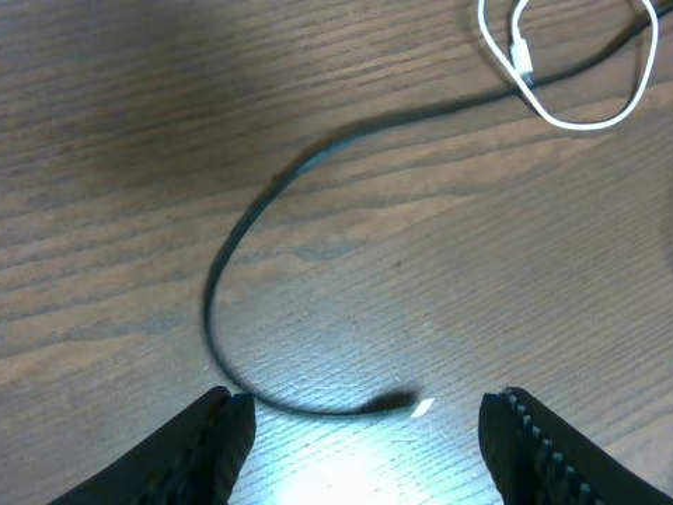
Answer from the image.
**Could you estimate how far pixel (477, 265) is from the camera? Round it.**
10 inches

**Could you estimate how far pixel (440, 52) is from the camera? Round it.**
10 inches

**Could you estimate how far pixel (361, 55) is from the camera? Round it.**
10 inches

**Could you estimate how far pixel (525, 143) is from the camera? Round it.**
10 inches

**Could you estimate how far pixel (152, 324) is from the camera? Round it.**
9 inches

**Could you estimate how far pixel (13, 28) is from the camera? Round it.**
9 inches

